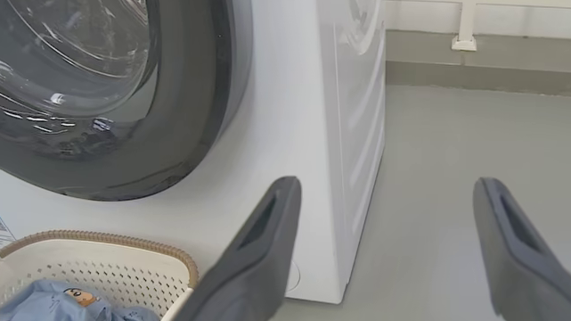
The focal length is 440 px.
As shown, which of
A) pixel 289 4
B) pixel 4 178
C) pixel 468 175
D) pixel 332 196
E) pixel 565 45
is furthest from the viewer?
pixel 565 45

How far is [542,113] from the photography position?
98.9 centimetres

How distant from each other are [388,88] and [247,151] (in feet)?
2.493

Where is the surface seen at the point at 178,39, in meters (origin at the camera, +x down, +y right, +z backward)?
(-0.103, -0.090, -0.395)

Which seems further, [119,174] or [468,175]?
[468,175]

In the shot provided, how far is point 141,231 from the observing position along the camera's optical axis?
2.133 feet

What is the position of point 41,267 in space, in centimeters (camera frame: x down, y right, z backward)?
(13.9, -31.9, -67.2)

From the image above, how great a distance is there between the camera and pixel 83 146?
52.8 cm

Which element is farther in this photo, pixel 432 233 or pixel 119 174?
pixel 432 233

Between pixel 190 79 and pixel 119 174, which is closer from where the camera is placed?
pixel 190 79

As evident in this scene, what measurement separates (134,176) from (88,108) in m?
0.102

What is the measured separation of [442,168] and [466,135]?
0.136m

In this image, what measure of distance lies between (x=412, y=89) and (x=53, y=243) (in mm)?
844

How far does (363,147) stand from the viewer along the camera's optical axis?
0.658 m

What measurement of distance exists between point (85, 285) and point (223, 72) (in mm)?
447

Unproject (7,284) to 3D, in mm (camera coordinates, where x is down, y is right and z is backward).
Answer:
(155, -347, -647)

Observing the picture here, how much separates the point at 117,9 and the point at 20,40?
0.508 feet

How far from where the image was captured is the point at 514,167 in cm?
84.7

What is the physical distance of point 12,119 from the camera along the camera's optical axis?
55.1 cm

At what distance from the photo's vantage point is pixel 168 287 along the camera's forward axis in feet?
2.101

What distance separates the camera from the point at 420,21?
3.961ft

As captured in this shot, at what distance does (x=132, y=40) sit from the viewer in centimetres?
51.4

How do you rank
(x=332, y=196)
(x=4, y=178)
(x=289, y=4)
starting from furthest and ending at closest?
(x=4, y=178), (x=332, y=196), (x=289, y=4)
